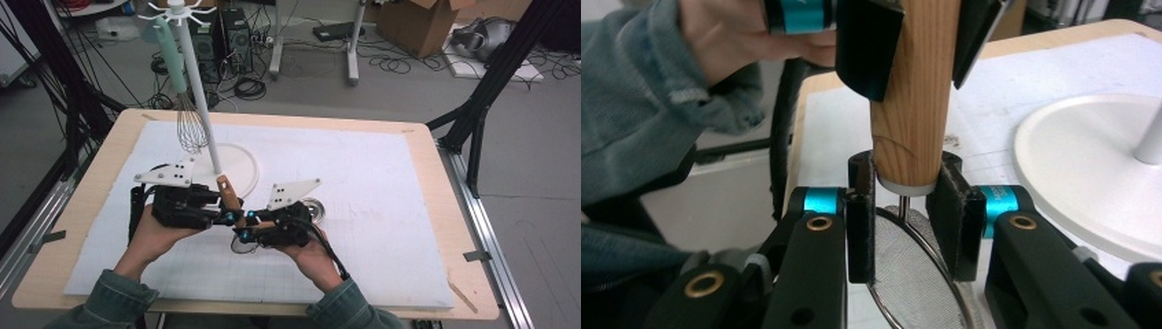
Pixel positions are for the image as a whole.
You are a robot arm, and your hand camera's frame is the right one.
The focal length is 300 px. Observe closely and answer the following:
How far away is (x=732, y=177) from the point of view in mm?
1347

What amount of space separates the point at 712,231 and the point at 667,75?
1.09m

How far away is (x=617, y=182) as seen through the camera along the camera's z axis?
232 mm

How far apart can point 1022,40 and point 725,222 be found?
1136 millimetres

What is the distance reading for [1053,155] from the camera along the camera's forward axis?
27.0cm

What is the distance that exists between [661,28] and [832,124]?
8.68 inches

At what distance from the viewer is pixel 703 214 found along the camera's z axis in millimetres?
1205

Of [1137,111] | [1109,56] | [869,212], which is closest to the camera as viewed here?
[869,212]

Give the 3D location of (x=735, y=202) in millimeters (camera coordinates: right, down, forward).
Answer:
(-563, 155, 1229)

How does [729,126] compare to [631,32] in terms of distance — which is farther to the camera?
[729,126]

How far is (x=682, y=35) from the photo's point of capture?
0.612 feet

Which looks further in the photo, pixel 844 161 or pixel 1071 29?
pixel 1071 29

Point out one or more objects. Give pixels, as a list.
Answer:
- mesh bowl (917, 273)

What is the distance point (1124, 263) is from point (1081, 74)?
0.28 m

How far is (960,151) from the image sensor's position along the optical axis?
308mm

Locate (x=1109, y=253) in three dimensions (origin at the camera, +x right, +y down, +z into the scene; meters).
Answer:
(0.167, 0.062, 0.207)

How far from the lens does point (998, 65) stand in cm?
43.6

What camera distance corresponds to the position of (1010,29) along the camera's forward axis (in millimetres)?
1737
